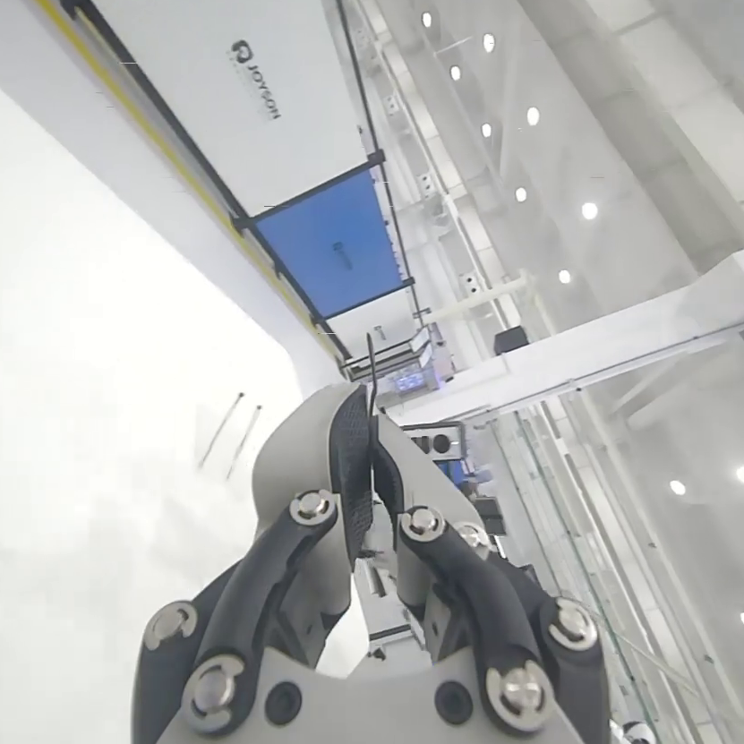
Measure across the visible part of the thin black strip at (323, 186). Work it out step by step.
Real size ≈ 82.6 cm
Endpoints: (257, 222), (384, 154)
Size in the image = √((384 − 257)² + (222 − 154)²) = 144 px
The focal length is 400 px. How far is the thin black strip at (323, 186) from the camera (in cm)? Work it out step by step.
Distance from the camera = focal length × real size / size in the image = 400 × 82.6 / 144 = 229.4 cm
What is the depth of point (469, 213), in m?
5.668
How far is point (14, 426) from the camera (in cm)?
24.5
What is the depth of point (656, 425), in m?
4.663
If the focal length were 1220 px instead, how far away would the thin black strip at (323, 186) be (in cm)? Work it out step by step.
Distance from the camera = focal length × real size / size in the image = 1220 × 82.6 / 144 = 699.8 cm
